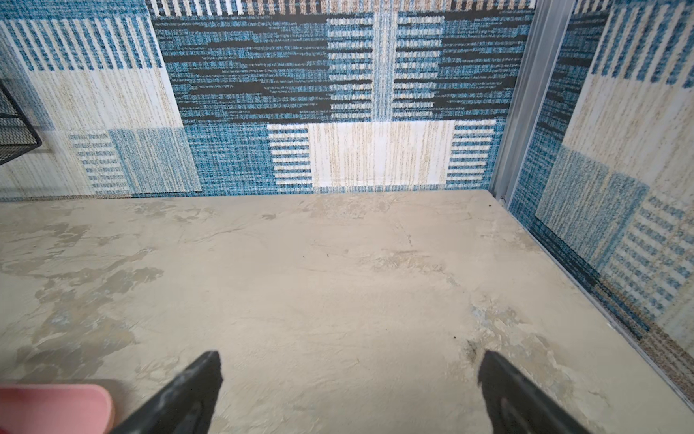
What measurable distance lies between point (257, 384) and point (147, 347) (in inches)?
4.39

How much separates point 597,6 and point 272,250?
19.08 inches

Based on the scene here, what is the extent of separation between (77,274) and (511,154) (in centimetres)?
63.7

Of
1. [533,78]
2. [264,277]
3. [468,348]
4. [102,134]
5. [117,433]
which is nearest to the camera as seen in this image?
[117,433]

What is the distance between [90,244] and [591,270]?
65.8 centimetres

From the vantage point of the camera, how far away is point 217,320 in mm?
262

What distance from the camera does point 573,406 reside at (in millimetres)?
193

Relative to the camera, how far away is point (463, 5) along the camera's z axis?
38.0 cm

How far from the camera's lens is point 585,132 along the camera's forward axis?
1.100 ft

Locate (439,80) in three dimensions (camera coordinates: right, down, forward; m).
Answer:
(0.149, -0.205, 0.427)

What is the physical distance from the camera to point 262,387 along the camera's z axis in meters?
0.21

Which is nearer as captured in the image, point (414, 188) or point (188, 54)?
point (188, 54)

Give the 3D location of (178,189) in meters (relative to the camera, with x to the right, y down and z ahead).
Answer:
(-0.317, -0.048, 0.509)

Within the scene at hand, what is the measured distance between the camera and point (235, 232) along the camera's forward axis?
381 mm

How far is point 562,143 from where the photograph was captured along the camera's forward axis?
37.1cm

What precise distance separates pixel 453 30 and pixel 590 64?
179 mm

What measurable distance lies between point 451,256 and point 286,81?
349mm

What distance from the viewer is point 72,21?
0.39 meters

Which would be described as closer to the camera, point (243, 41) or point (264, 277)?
point (264, 277)

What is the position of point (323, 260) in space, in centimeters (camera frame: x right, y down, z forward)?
(-2.9, 5.1, 32.9)

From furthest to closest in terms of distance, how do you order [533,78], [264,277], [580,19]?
[533,78] > [580,19] > [264,277]

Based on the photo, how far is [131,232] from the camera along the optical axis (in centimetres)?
38.7
